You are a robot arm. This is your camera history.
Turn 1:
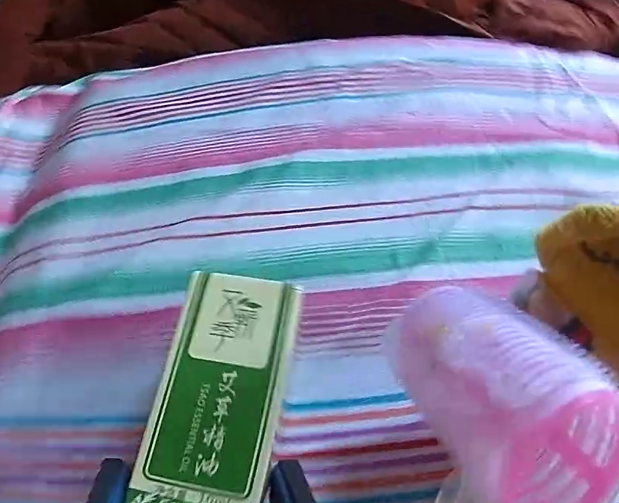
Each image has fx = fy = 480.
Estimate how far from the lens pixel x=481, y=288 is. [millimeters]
About 163mm.
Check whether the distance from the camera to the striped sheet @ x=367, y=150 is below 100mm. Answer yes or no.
No.
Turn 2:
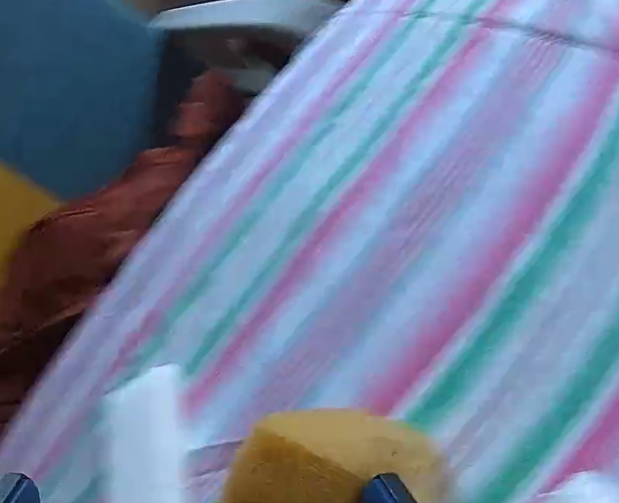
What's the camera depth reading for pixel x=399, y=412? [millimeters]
About 190mm.
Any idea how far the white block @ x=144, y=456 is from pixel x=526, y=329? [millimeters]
About 205mm.
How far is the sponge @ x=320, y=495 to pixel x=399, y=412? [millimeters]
About 76mm.
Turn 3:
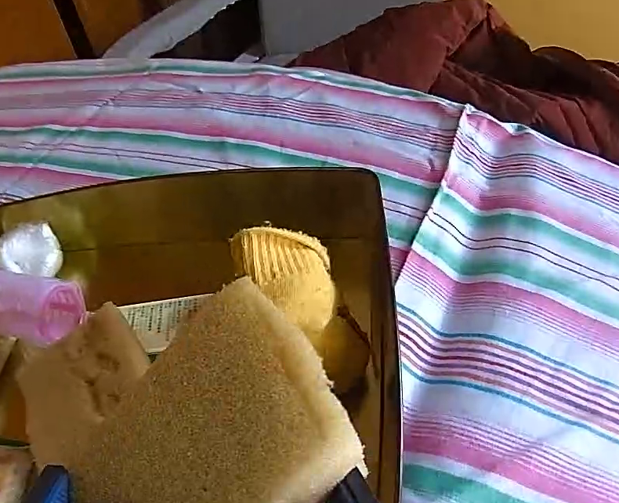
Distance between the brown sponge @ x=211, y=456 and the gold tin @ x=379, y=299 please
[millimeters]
About 135mm.
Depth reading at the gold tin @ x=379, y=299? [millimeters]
About 208mm.
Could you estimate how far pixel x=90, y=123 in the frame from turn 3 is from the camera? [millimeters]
About 446mm.
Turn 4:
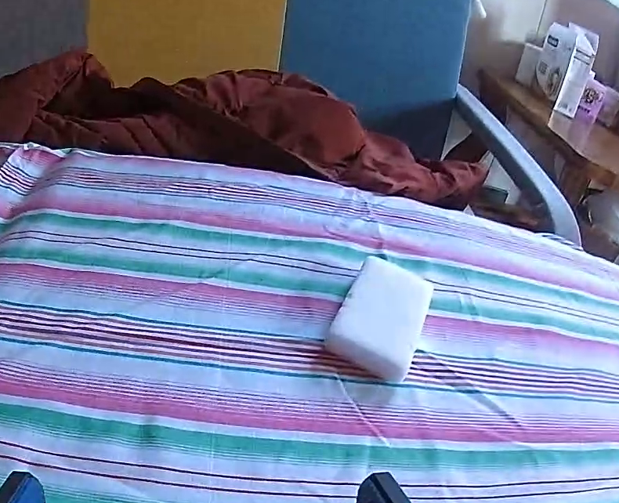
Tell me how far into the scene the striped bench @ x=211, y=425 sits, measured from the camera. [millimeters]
About 245mm.
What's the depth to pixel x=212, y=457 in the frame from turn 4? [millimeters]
About 229mm.
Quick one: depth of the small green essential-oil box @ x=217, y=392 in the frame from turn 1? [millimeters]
About 105mm.
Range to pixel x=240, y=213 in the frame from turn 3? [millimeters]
About 281mm.
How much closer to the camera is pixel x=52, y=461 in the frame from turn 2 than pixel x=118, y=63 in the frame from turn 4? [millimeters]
545mm.
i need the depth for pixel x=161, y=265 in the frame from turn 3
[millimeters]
About 287mm.
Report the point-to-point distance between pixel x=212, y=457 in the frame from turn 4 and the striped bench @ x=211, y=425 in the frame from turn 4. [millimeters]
About 21mm.
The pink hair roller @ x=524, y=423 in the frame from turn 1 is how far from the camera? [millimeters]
About 75mm.
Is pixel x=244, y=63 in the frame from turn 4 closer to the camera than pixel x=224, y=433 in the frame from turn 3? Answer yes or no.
No.
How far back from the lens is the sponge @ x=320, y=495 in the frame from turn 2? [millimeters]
About 121mm.
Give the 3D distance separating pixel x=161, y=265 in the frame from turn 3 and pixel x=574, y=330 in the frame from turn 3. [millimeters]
About 249mm.
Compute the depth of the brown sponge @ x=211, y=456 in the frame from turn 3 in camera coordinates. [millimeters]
About 84mm.
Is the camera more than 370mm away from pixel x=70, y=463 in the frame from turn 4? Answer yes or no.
No.
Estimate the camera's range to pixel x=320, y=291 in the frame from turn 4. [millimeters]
About 357mm.
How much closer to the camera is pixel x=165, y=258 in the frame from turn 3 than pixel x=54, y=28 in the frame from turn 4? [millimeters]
517mm.
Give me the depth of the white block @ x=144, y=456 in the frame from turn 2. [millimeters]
About 236mm.
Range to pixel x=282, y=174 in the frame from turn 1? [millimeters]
About 200mm.
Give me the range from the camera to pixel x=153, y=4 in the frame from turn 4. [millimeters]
About 819mm.
